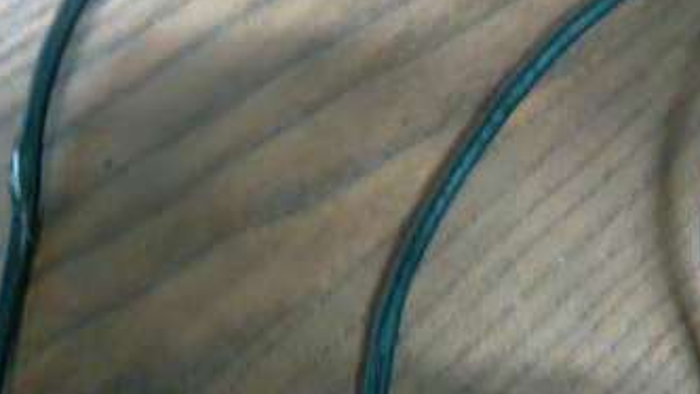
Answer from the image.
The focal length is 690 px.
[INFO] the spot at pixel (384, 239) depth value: 130 mm
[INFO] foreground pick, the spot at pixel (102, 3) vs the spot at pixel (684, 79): The spot at pixel (684, 79)
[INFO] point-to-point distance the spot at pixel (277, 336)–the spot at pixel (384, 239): 27 mm
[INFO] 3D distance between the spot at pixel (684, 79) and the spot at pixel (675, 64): 4 mm
